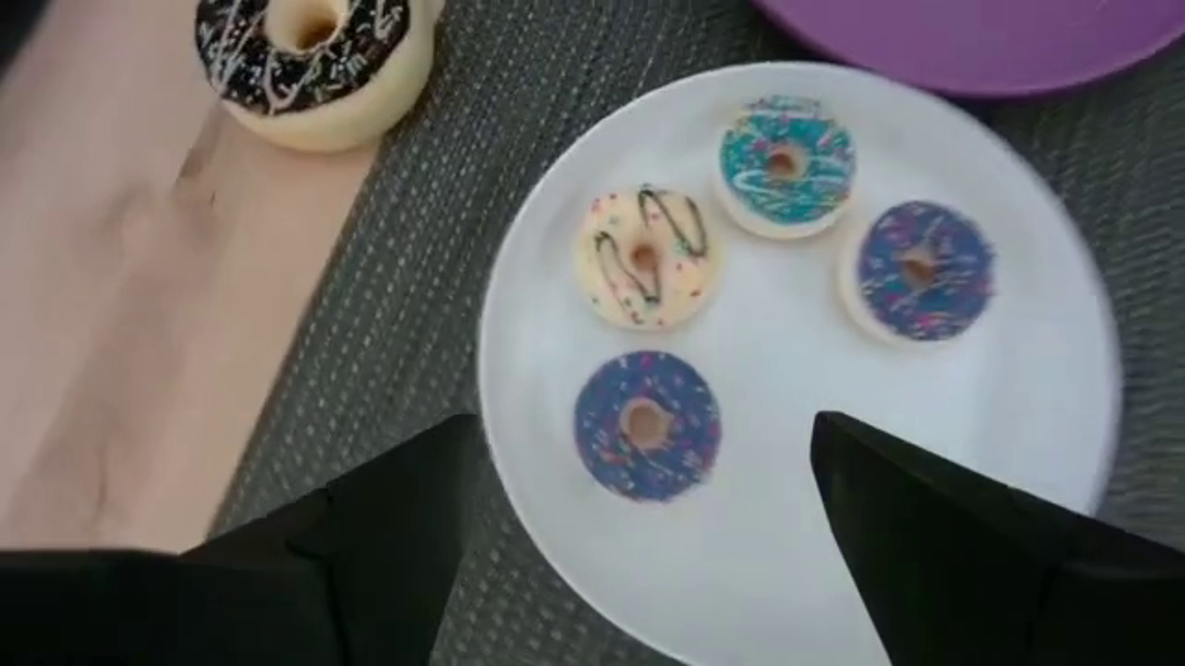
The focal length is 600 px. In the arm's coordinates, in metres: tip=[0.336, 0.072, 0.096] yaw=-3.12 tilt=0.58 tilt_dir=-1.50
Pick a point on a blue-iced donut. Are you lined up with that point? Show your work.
Blue-iced donut: pixel (648, 415)
Spot straight below the gripper: (639, 459)
Offset right in the picture ~ 0.003 m
Offset up in the picture ~ 0.013 m
Picture right, in the arm's axes = (cos(yaw), sin(yaw)) = (cos(-3.12), sin(-3.12)) = (-1.000, -0.022)
Picture up, in the arm's axes = (-sin(yaw), cos(yaw)) = (0.022, -1.000)
Move = offset right * picture right + offset up * picture up = 0.003 * (-1.000, -0.022) + 0.013 * (0.022, -1.000) = (-0.003, -0.013) m
Goal = tip + move = (0.336, 0.072) + (-0.003, -0.013) = (0.333, 0.059) m
Length of the move = sqrt((-0.003)**2 + (-0.013)**2) = 0.013 m
Lined up (within 0.02 m)? 0.013 < 0.02, so yes
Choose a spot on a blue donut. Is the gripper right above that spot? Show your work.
Blue donut: pixel (932, 311)
Spot straight below the gripper: (639, 459)
Offset right in the picture ~ 0.095 m
Offset up in the picture ~ 0.045 m
Picture right, in the arm's axes = (cos(yaw), sin(yaw)) = (cos(-3.12), sin(-3.12)) = (-1.000, -0.022)
Picture up, in the arm's axes = (-sin(yaw), cos(yaw)) = (0.022, -1.000)
Move = offset right * picture right + offset up * picture up = 0.095 * (-1.000, -0.022) + 0.045 * (0.022, -1.000) = (-0.094, -0.047) m
Goal = tip + move = (0.336, 0.072) + (-0.094, -0.047) = (0.242, 0.025) m
Length of the move = sqrt((-0.094)**2 + (-0.047)**2) = 0.105 m
Lined up (within 0.02 m)? 0.105 >= 0.02, so no
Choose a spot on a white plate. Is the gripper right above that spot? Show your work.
White plate: pixel (713, 572)
Spot straight below the gripper: (639, 459)
Offset right in the picture ~ 0.024 m
Offset up in the picture ~ -0.037 m
Picture right, in the arm's axes = (cos(yaw), sin(yaw)) = (cos(-3.12), sin(-3.12)) = (-1.000, -0.022)
Picture up, in the arm's axes = (-sin(yaw), cos(yaw)) = (0.022, -1.000)
Move = offset right * picture right + offset up * picture up = 0.024 * (-1.000, -0.022) + (-0.037) * (0.022, -1.000) = (-0.025, 0.036) m
Goal = tip + move = (0.336, 0.072) + (-0.025, 0.036) = (0.311, 0.108) m
Length of the move = sqrt((-0.025)**2 + 0.036**2) = 0.044 m
Lined up (within 0.02 m)? 0.044 >= 0.02, so no
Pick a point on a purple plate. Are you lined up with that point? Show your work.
Purple plate: pixel (960, 47)
Spot straight below the gripper: (639, 459)
Offset right in the picture ~ 0.120 m
Offset up in the picture ~ 0.145 m
Picture right, in the arm's axes = (cos(yaw), sin(yaw)) = (cos(-3.12), sin(-3.12)) = (-1.000, -0.022)
Picture up, in the arm's axes = (-sin(yaw), cos(yaw)) = (0.022, -1.000)
Move = offset right * picture right + offset up * picture up = 0.120 * (-1.000, -0.022) + 0.145 * (0.022, -1.000) = (-0.117, -0.148) m
Goal = tip + move = (0.336, 0.072) + (-0.117, -0.148) = (0.219, -0.076) m
Length of the move = sqrt((-0.117)**2 + (-0.148)**2) = 0.189 m
Lined up (within 0.02 m)? 0.189 >= 0.02, so no
